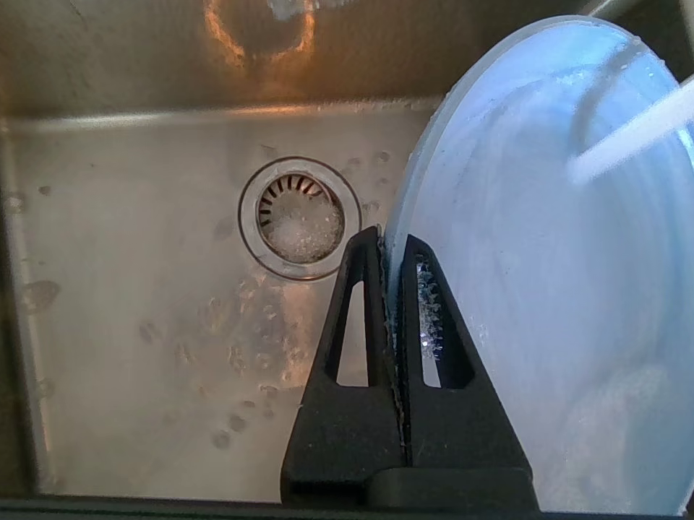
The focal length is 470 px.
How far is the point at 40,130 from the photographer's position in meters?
0.349

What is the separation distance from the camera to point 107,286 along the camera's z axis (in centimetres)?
35.5

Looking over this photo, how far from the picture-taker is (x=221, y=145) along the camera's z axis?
15.54 inches

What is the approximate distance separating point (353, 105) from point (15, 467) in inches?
14.83

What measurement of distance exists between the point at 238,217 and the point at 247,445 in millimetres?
187

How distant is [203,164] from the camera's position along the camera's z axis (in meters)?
0.388

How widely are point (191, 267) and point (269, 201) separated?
8.5 cm

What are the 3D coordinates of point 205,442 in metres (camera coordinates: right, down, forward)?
(-0.111, 0.143, 0.365)

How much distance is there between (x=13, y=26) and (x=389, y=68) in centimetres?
25.5

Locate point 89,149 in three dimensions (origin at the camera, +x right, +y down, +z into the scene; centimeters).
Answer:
(-20.0, -8.6, 36.2)

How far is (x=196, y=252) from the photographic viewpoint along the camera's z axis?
38.2 centimetres

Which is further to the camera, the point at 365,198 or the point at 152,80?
the point at 365,198

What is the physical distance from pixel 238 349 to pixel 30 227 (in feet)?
0.586

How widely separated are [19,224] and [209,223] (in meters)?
0.135

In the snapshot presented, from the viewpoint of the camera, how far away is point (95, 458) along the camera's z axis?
33.7 centimetres

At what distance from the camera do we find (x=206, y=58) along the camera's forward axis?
1.050ft

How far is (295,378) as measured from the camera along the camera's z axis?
15.66 inches

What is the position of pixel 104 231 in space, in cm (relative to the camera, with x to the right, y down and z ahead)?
(-18.7, -2.2, 36.0)

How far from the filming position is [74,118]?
0.356 meters
